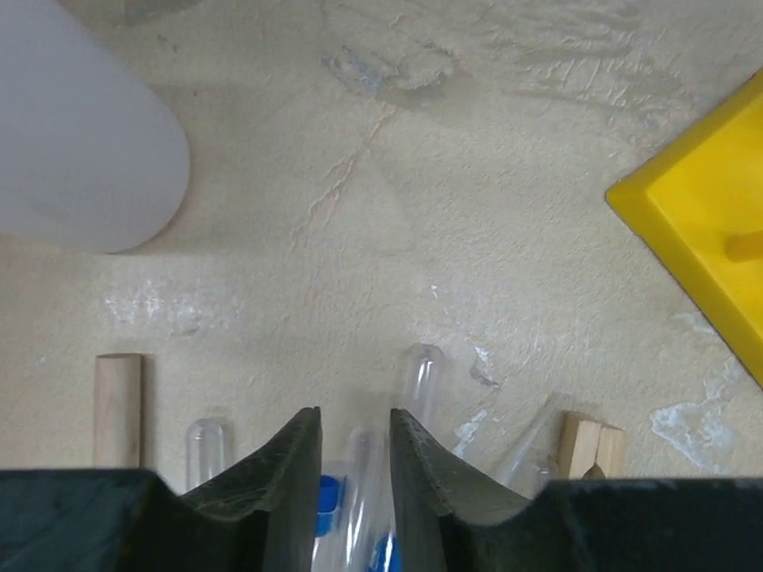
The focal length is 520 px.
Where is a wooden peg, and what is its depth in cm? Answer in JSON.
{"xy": [593, 441], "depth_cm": 17.5}
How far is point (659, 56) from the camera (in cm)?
18.4
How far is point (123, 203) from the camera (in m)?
0.143
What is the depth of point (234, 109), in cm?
18.3
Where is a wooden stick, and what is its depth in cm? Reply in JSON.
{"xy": [119, 366], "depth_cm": 16.8}
